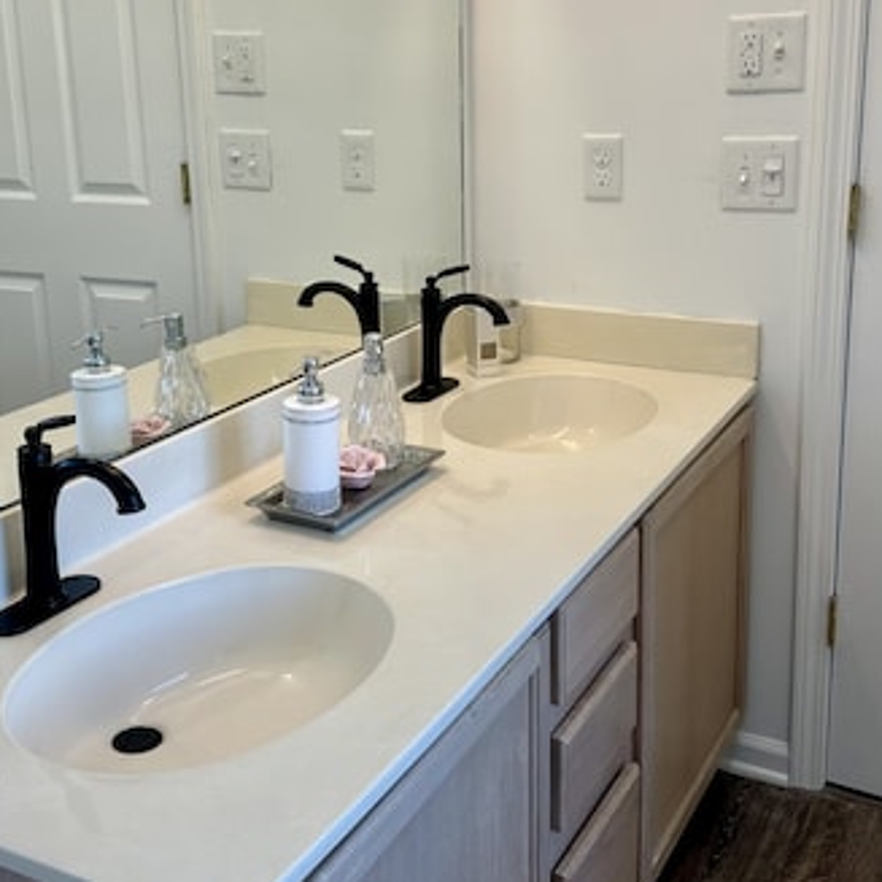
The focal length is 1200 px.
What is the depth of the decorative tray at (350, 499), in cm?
160.8
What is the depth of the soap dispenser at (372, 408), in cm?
174.5
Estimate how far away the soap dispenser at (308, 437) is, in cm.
155.3
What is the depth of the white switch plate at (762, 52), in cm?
202.5
